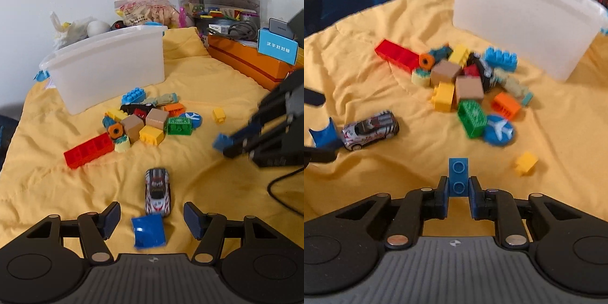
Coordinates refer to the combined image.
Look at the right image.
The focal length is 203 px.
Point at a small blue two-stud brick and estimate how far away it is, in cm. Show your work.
Location: (458, 176)
Edges: (458, 158), (458, 196)
Span in pixels = 196 - 158 = 38 px
Real span ≈ 2.6 cm
Depth = focal length * real span / span in pixels = 203 * 2.6 / 38 = 13.9 cm
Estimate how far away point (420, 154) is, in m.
0.201
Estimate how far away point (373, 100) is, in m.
0.228
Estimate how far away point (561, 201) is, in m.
0.187
